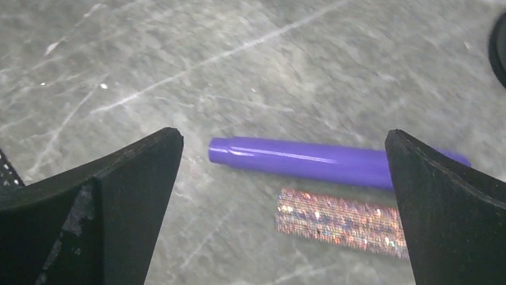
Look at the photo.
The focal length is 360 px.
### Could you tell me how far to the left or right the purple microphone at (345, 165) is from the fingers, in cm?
My estimate is 5.0 centimetres right.

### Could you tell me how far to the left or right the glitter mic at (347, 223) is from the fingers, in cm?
My estimate is 5.0 centimetres right.

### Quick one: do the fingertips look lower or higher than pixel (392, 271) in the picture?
The fingertips are higher in the picture.

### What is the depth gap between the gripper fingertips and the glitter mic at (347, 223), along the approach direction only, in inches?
The glitter mic at (347, 223) is 1.1 inches ahead.

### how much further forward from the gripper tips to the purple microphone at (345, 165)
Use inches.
About 2.8 inches.

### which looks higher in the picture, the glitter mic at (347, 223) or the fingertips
In the picture, the fingertips appear higher than the glitter mic at (347, 223).

